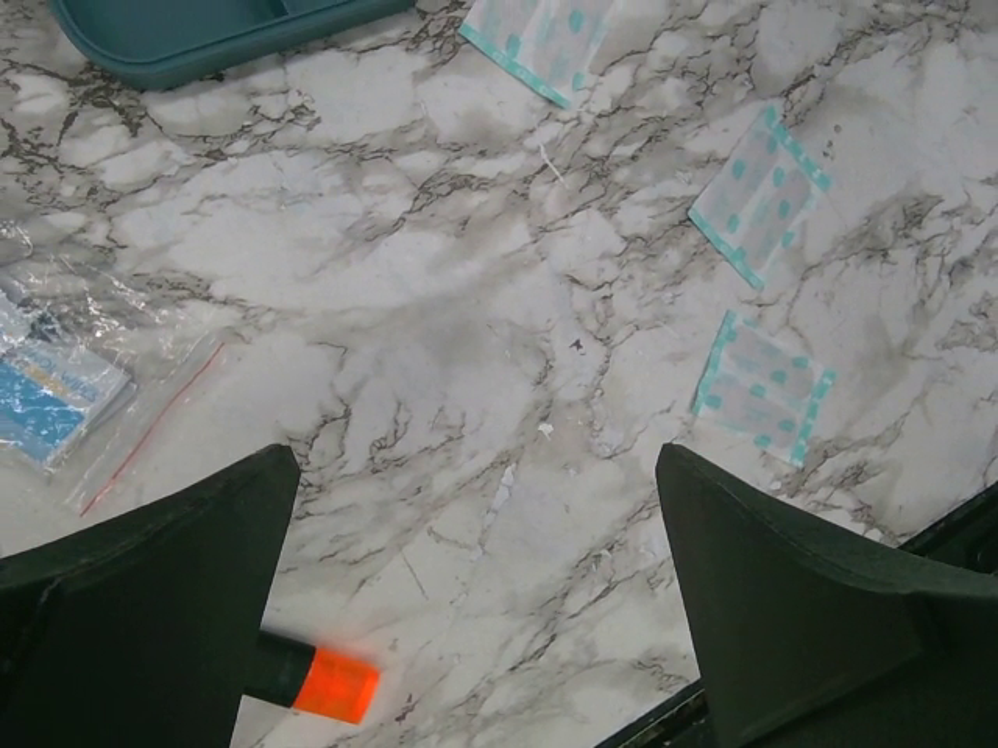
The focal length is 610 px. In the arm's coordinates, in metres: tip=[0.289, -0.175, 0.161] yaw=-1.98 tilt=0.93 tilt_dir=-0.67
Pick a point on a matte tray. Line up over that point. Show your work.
Matte tray: at (150, 42)
Going straight down, the gripper lands at: (383, 425)
Offset right in the picture ≈ -0.097 m
Offset up in the picture ≈ 0.159 m
Picture right, in the arm's axes = (cos(yaw), sin(yaw)) = (cos(-1.98), sin(-1.98)) = (-0.398, -0.917)
Picture up, in the arm's axes = (-sin(yaw), cos(yaw)) = (0.917, -0.398)
Move = offset right * picture right + offset up * picture up = -0.097 * (-0.398, -0.917) + 0.159 * (0.917, -0.398) = (0.184, 0.026) m
Target = tip + move = (0.289, -0.175) + (0.184, 0.026) = (0.473, -0.149) m
Length of the move = sqrt(0.184^2 + 0.026^2) = 0.186 m
Lined up already (within 0.02 m)? 0.186 >= 0.02, so no
